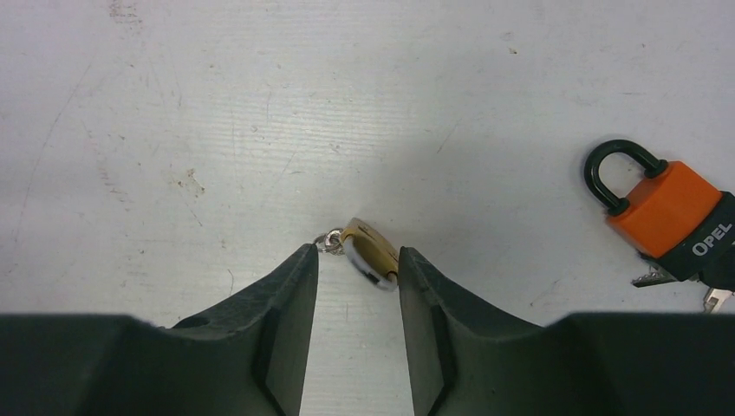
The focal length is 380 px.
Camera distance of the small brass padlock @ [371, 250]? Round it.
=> It's 19 cm away.
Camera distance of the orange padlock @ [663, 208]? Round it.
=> The depth is 18 cm.
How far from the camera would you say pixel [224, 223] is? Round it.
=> 21 cm.
